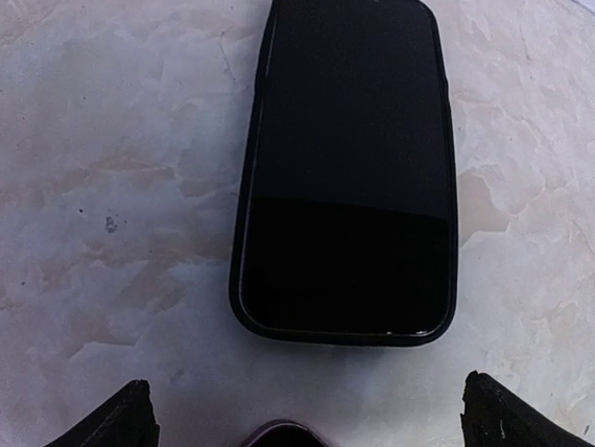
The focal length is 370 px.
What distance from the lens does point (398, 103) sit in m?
0.130

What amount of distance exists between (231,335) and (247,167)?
0.055 metres

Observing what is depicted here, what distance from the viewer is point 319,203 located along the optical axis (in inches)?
4.60

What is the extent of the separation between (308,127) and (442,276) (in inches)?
2.67

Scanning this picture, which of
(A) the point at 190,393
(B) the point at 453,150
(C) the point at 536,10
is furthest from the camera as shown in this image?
(C) the point at 536,10

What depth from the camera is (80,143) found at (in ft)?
0.397

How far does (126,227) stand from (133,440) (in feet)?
0.227

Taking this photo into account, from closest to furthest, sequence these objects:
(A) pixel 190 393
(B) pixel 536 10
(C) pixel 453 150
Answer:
(A) pixel 190 393 → (C) pixel 453 150 → (B) pixel 536 10

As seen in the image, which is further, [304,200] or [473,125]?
[473,125]

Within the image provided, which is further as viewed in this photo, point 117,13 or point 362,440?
point 117,13

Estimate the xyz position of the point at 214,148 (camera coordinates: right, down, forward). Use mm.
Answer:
(-30, -27, 128)

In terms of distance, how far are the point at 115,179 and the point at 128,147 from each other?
1.3 centimetres

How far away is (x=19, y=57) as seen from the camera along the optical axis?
0.124 m

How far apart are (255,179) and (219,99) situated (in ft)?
0.133

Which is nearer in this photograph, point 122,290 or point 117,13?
point 122,290

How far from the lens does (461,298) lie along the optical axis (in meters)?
0.130

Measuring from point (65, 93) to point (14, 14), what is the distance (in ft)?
0.247

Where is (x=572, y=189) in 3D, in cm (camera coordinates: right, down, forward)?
(14.0, -1.7, 15.1)

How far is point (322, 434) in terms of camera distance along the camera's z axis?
112 millimetres

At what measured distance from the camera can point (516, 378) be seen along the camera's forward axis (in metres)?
0.125

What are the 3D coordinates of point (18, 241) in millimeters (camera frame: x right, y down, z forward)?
(-104, 7, 110)

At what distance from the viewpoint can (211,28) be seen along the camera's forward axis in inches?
5.50

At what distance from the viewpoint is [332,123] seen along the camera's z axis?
12.4cm
